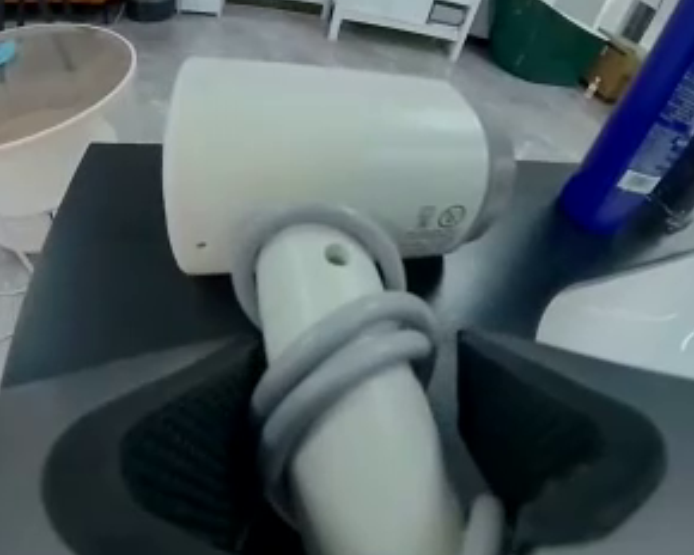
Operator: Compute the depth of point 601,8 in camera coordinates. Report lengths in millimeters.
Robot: Roughly 2331 mm.
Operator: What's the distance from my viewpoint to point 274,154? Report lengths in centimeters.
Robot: Roughly 7.8 cm.
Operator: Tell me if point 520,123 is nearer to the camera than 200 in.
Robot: Yes.
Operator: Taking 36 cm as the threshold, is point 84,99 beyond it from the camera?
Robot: Yes.
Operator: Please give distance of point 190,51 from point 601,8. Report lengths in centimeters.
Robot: Roughly 365.0 cm.
